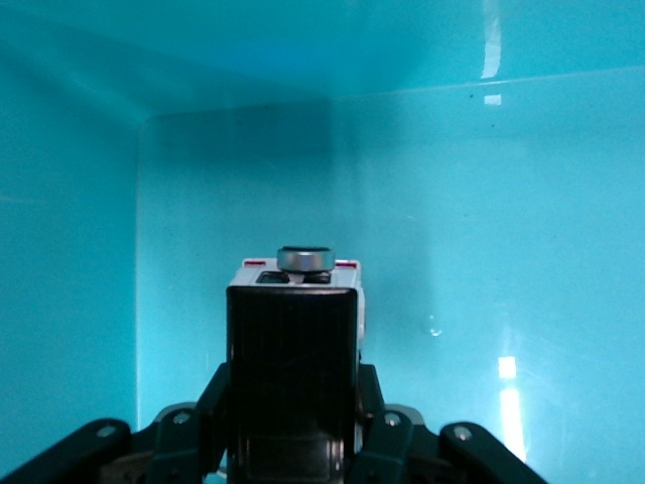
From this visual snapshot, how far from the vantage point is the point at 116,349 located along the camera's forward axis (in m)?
0.19

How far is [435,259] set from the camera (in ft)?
0.58

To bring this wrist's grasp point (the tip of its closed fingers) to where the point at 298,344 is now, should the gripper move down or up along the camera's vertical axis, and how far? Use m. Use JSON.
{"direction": "up", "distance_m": 0.027}

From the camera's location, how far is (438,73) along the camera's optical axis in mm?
173

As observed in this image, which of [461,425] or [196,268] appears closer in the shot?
[461,425]

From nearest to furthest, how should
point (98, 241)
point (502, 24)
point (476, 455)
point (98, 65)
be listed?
point (476, 455)
point (502, 24)
point (98, 65)
point (98, 241)

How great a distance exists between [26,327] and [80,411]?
0.05 meters

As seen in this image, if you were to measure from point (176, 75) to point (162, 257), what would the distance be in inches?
3.54

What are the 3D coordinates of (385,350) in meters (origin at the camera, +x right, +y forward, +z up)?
(0.028, 0.181, -0.050)

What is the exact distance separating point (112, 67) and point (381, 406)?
0.567 feet

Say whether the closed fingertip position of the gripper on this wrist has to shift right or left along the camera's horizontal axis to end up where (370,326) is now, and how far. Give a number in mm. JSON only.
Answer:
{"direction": "right", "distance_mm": 32}

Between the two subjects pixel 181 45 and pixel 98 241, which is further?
pixel 98 241

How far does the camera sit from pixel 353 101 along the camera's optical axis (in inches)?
7.51

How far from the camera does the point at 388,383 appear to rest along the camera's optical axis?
0.18m

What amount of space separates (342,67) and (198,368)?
0.522ft

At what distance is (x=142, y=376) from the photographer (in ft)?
0.66

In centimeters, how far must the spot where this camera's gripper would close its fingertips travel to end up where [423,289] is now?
7.0

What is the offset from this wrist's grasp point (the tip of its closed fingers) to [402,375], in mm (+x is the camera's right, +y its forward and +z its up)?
(47, 16, -1)

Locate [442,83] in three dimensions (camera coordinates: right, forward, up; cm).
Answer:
(5.5, 18.1, 7.5)

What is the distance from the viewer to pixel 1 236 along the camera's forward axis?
142 millimetres

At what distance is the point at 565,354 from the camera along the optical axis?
6.68 inches

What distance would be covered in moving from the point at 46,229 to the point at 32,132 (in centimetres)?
3.9

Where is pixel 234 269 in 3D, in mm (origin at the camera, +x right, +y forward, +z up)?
(-46, 197, -13)

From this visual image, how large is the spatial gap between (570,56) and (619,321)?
0.11 metres

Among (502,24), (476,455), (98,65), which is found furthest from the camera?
(98,65)

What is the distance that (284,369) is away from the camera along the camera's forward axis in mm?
126

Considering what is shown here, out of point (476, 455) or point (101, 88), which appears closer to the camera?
point (476, 455)
